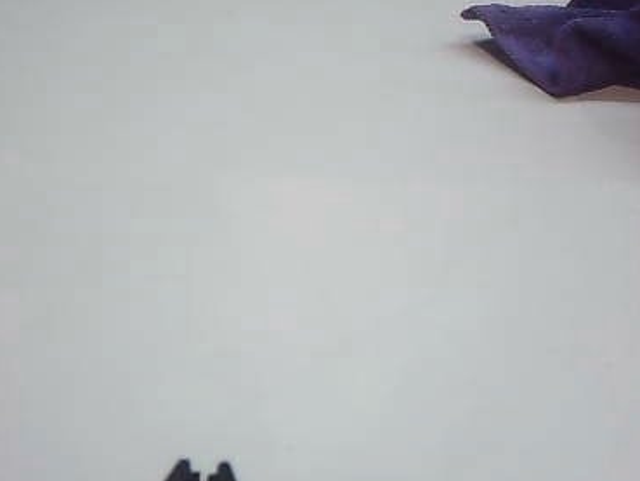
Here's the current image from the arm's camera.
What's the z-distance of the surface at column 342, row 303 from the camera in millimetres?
About 282 mm
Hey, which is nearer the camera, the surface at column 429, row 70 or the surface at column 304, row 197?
The surface at column 304, row 197
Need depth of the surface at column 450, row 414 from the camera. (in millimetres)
About 249 mm
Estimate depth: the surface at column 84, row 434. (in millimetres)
About 240 mm
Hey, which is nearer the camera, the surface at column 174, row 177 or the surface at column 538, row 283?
The surface at column 538, row 283
